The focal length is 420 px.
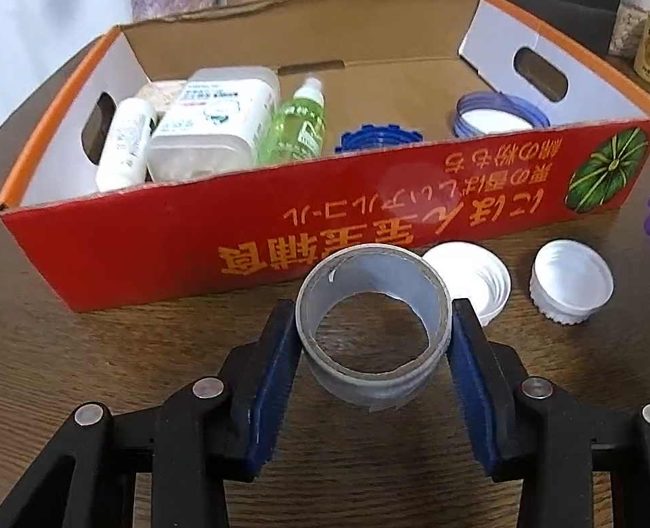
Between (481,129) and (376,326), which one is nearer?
(376,326)

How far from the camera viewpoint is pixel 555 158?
0.160m

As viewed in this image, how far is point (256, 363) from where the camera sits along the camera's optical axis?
88 mm

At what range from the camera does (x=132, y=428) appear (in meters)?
0.074

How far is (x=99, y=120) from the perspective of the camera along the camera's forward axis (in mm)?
218

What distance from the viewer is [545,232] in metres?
0.201

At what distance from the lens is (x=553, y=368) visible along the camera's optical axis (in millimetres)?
153

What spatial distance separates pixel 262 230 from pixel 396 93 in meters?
0.201

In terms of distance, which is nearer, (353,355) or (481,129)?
(353,355)

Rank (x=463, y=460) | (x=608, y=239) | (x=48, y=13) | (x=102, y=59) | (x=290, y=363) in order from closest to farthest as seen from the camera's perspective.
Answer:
(x=290, y=363) → (x=463, y=460) → (x=608, y=239) → (x=102, y=59) → (x=48, y=13)

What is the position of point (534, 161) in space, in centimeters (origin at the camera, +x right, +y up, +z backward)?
(9.0, 4.2, -15.9)

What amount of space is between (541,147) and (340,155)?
0.088 meters

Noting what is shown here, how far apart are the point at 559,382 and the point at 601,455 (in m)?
0.101

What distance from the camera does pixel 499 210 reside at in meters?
0.182

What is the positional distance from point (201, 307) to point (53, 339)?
0.269 feet

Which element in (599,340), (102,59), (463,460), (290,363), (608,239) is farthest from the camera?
(102,59)

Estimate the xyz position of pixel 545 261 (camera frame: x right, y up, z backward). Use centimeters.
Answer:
(9.9, -0.2, -17.1)

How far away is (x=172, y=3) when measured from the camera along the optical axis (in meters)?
0.369

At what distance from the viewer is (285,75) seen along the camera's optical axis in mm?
324

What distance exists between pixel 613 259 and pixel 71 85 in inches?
12.56

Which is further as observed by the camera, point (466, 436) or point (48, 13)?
point (48, 13)

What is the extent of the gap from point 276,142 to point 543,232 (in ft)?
0.496

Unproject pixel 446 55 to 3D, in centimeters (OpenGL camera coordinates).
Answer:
(11.1, 19.3, -34.0)
